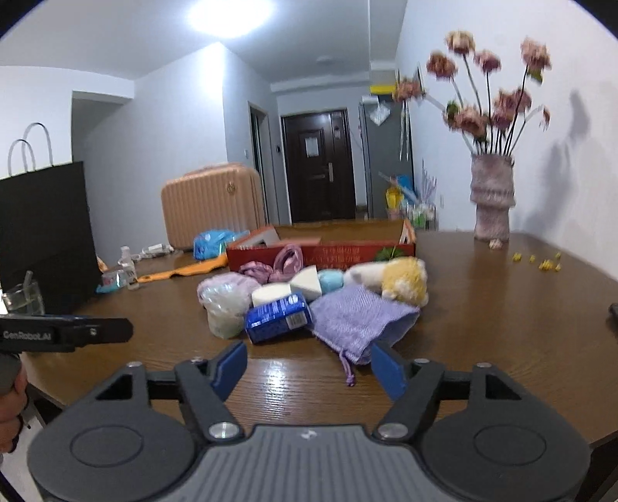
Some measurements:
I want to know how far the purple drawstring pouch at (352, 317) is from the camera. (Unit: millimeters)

about 289 mm

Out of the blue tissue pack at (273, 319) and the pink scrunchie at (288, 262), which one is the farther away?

the pink scrunchie

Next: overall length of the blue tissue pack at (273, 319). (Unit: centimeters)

about 7.5 cm

